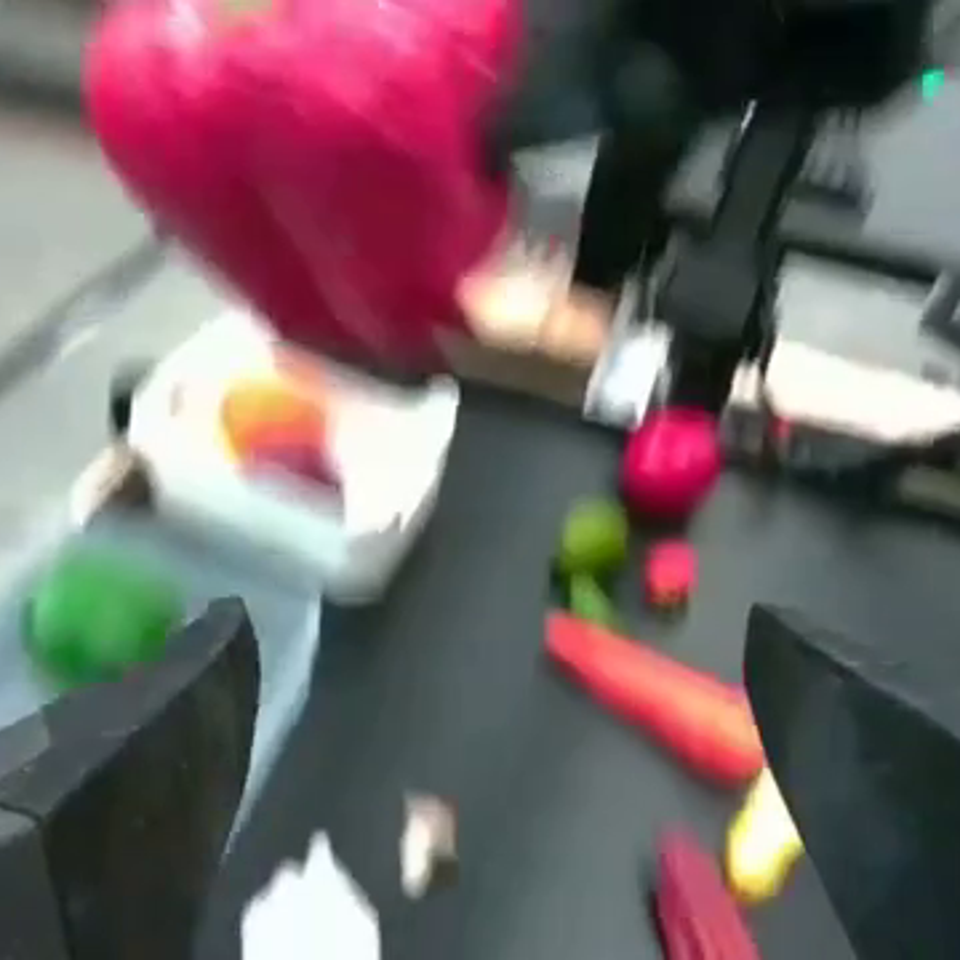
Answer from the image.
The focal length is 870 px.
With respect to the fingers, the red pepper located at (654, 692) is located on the right.
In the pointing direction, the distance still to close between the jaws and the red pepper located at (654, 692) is 35.1 cm.
